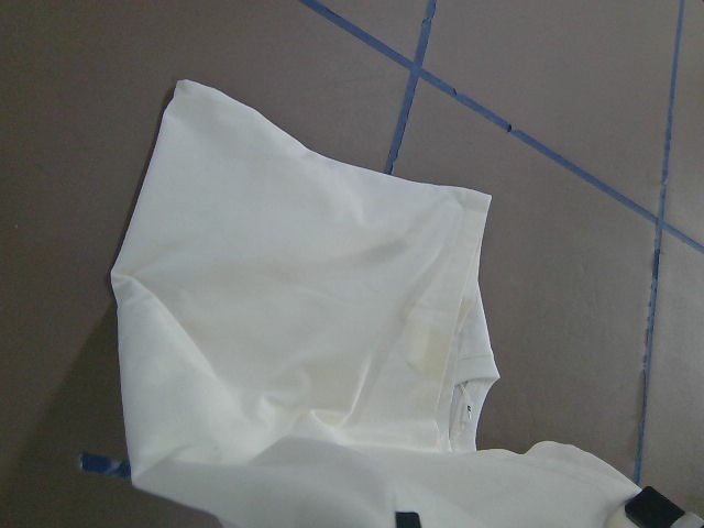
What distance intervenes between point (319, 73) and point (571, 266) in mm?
343

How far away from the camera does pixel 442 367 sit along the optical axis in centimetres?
46.0

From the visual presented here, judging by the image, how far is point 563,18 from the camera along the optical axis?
620 mm

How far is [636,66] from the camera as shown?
680mm

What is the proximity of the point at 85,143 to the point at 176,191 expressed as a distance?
0.221 feet

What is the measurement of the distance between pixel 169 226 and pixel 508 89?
392mm

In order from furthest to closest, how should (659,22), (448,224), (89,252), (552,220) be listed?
(659,22) > (552,220) > (448,224) > (89,252)

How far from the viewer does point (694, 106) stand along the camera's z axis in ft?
2.421

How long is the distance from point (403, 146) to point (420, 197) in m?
0.050

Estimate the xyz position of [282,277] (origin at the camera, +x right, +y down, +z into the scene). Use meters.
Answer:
(-0.056, 0.009, 0.405)

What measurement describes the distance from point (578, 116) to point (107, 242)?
0.532 metres

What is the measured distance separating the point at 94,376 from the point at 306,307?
0.514ft

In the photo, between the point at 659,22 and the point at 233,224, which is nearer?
the point at 233,224

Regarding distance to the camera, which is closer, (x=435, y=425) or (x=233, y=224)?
(x=233, y=224)

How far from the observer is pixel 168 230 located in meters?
0.370

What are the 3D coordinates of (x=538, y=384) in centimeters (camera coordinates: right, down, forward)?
(19.0, 12.0, 52.3)

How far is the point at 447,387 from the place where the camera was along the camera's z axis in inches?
18.06

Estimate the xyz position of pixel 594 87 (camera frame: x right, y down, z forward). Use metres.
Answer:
(0.299, -0.222, 0.632)

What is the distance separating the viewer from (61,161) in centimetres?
34.5

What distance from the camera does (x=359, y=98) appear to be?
0.464m

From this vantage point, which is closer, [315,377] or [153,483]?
[153,483]

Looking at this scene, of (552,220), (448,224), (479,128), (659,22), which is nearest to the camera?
(448,224)

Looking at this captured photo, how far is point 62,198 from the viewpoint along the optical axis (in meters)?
0.343
